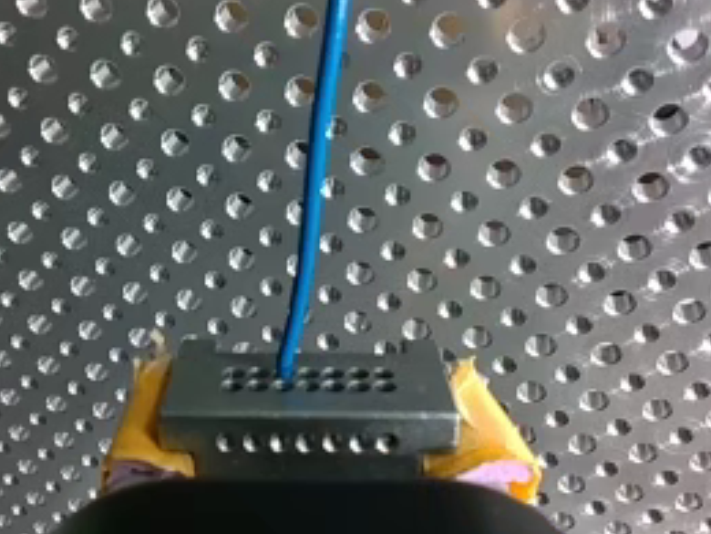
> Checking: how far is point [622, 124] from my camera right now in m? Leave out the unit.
0.230
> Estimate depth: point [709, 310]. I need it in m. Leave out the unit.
0.258
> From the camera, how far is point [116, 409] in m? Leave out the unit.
0.320
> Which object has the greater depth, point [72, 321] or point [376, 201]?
point [72, 321]
